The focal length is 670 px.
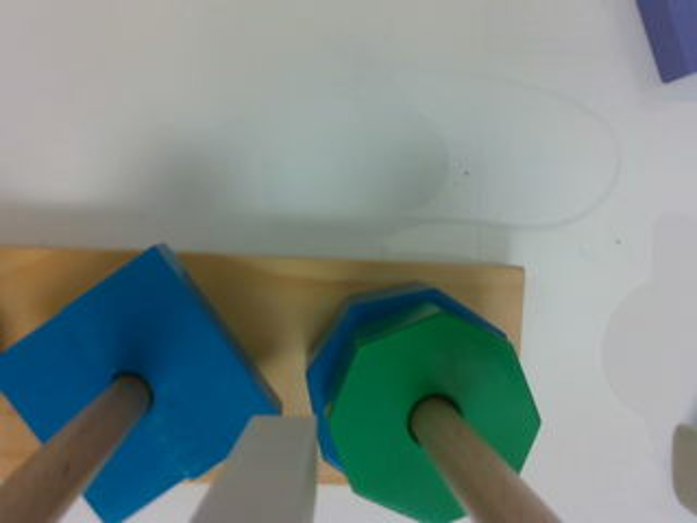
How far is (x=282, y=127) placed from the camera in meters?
0.27

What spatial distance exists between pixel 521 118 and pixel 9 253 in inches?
7.97

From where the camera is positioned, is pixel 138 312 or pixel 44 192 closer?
pixel 138 312

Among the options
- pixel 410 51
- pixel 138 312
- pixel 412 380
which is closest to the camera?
pixel 412 380

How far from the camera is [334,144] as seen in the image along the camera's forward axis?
268mm

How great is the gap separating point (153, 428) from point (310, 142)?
123 millimetres

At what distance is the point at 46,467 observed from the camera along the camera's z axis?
139mm

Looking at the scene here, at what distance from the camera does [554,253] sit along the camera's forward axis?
277 mm

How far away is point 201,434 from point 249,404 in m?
0.02

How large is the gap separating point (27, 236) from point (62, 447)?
139 millimetres

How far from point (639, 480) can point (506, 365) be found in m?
0.14

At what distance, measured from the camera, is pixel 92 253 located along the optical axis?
0.807 ft

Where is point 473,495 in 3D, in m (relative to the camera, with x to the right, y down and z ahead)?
(0.025, 0.047, 0.135)

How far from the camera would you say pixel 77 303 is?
211mm

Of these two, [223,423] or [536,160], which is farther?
[536,160]

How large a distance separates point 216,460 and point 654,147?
0.21 metres

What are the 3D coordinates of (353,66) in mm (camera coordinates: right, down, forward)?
(2, -77, 267)

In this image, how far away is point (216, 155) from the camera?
0.27 metres

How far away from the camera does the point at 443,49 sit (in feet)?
0.88

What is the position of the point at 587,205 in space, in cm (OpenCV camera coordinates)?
(9.8, -2.2, 27.6)

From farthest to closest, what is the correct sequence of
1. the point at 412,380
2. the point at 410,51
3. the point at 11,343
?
the point at 410,51 > the point at 11,343 > the point at 412,380

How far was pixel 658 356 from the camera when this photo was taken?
0.927 ft
